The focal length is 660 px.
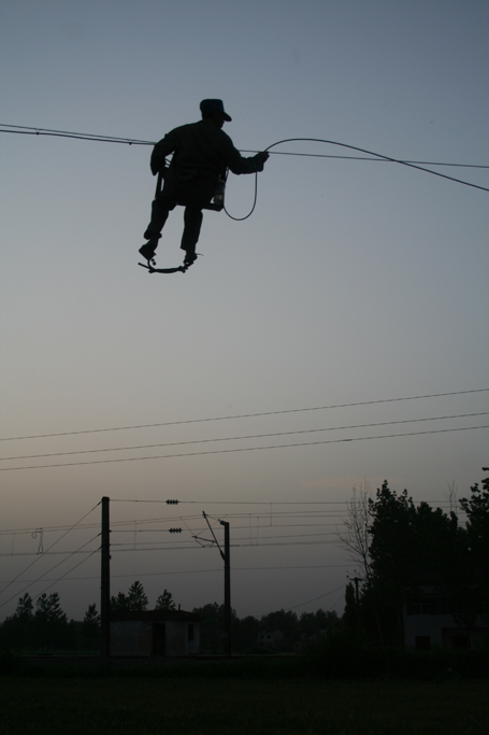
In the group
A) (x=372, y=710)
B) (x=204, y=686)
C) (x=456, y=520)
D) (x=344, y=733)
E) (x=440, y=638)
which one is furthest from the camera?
(x=440, y=638)

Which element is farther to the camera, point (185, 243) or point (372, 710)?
point (372, 710)

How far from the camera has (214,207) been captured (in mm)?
7457

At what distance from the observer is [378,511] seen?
169 feet

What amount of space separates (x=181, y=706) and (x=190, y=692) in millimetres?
3696

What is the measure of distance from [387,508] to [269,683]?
33899 mm

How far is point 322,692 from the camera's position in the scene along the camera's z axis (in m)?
16.3

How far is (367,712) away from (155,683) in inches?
361

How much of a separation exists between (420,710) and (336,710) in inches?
66.1

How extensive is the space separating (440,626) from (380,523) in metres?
14.2

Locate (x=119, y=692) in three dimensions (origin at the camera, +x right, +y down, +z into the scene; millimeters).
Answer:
(-3154, 8212, 16750)

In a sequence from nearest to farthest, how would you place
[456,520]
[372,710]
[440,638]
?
[372,710] → [456,520] → [440,638]

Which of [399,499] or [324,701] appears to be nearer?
[324,701]

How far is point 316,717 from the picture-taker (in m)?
11.3

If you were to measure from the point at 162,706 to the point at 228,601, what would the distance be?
1815 cm

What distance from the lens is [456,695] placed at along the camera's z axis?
50.9 feet

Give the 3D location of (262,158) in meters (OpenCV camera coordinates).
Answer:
(0.22, -2.47, 7.85)

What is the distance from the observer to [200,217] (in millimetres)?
7656

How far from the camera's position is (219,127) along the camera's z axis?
7.44 meters

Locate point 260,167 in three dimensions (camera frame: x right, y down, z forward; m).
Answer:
(0.19, -2.34, 7.77)

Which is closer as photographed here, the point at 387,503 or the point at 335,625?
the point at 335,625

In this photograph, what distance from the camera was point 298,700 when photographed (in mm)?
14500

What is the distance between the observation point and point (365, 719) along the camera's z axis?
1107 cm
